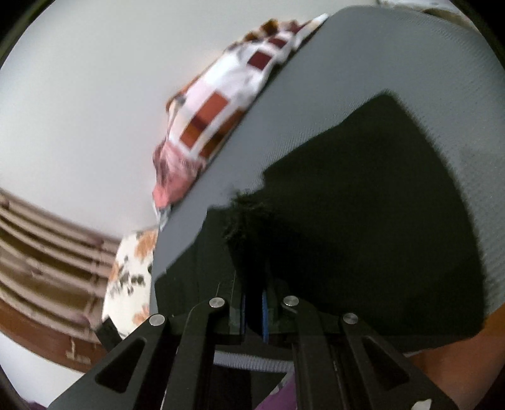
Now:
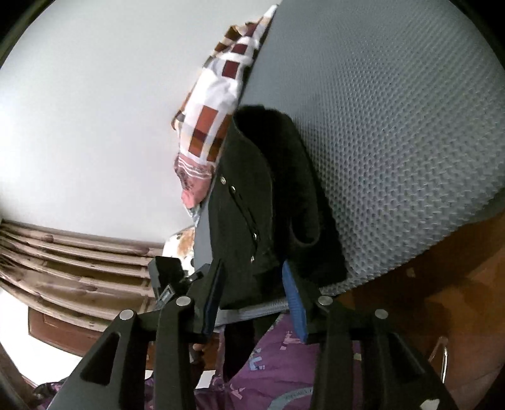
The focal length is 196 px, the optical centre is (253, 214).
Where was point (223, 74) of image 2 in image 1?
[249, 63]
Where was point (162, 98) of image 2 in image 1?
[166, 74]
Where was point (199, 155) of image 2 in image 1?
[190, 148]
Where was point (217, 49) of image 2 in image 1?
[246, 38]
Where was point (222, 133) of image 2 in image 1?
[226, 129]
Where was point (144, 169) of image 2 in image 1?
[119, 151]
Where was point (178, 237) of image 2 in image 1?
[138, 236]
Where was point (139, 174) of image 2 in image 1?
[112, 155]
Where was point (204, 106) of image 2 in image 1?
[214, 93]
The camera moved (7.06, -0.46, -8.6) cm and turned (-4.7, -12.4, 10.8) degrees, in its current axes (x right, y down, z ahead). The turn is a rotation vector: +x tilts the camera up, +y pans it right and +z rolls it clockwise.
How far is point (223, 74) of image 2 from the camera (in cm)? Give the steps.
Match in image 1: (249, 63)
Lens distortion: too large to triangulate
Estimated depth ≈ 39.7 cm
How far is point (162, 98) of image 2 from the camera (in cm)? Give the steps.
Match in image 1: (166, 74)
Lens distortion: too large to triangulate
Estimated depth ≈ 53.8 cm
